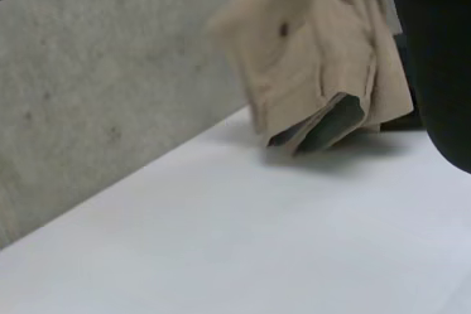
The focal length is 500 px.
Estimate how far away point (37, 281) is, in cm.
54.1
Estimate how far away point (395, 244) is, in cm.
38.1
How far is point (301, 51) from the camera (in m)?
0.544
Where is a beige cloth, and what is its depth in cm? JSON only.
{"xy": [306, 39], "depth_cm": 54.2}
